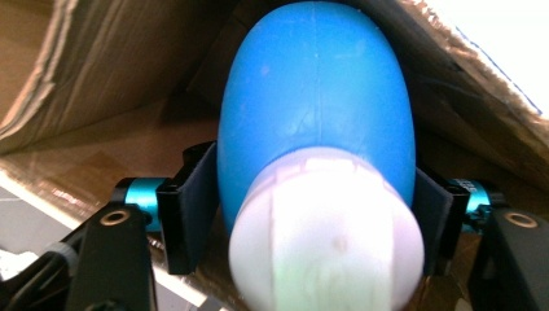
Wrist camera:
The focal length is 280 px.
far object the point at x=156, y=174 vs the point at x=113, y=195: the point at x=156, y=174
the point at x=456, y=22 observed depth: 6.2 centimeters
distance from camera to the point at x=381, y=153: 7.1 centimeters
